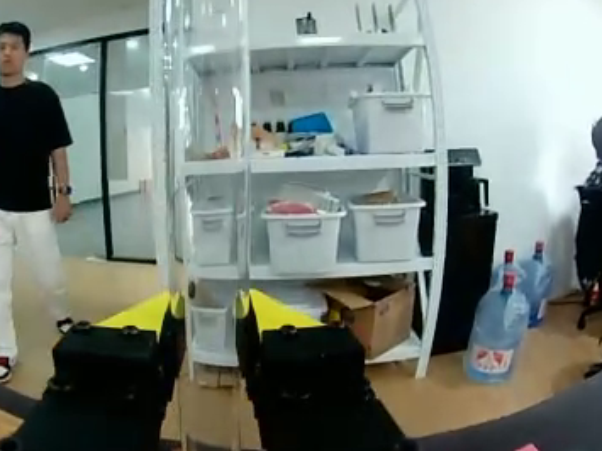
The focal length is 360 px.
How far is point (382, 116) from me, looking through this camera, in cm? 131 centimeters.
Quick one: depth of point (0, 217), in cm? 123 centimeters.
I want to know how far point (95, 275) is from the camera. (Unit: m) 2.77 meters.
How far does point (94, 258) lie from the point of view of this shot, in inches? 128 inches.
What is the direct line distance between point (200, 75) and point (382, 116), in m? 1.32 meters.
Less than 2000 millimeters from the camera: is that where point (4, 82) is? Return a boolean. True
